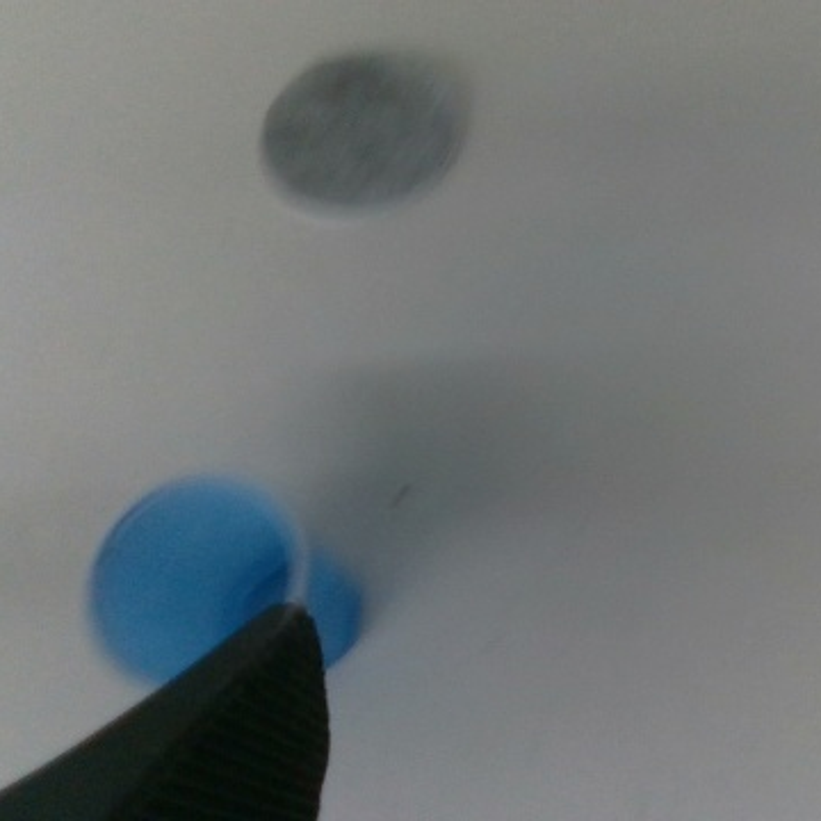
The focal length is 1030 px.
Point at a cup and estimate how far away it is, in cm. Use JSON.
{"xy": [204, 578], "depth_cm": 35.6}
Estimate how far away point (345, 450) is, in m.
0.403
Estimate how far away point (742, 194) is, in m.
0.421
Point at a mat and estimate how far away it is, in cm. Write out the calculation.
Pixel: (363, 131)
Opposite edges: (263, 131), (466, 131)
Apparent span = 466 - 263 = 203 px
Actual span ≈ 9.6 cm
Distance = focal length * actual span / apparent span = 1030 * 9.6 / 203 = 48.7 cm
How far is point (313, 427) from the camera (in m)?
0.410
